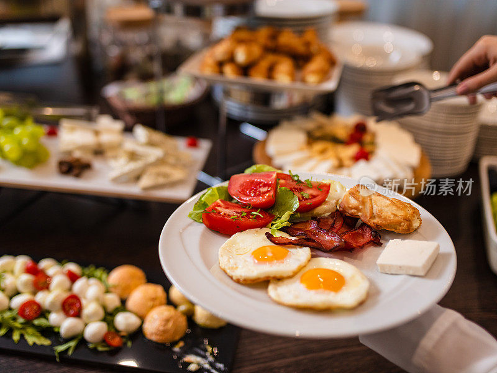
Looking at this picture, how long is the second fried egg at (x=260, y=257)?
Answer: 8.5 centimetres
Determine whether the metal tray of pastry at (x=259, y=83) or the tomato slice at (x=234, y=217) is closer to the camera.
Answer: The tomato slice
What's larger, the fried egg at (x=322, y=286) or the white round plate at (x=288, y=321)?
Answer: The white round plate
how long is the thing, the baked pastry at (x=380, y=210)
Answer: 8.2 centimetres
How far from the camera would you say the fried egg at (x=322, y=286) is?
Answer: 60.0 centimetres
